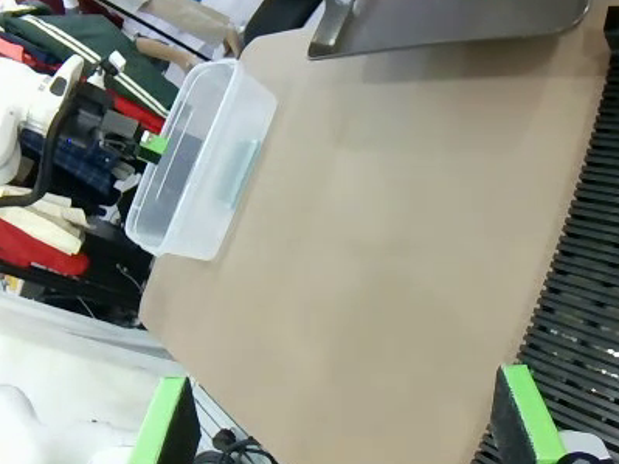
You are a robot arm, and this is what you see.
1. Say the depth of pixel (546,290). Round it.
0.43 meters
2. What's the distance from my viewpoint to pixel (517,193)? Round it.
0.50 meters
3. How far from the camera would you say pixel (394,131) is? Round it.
0.67 meters
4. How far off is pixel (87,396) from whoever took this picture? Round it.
1.86 meters
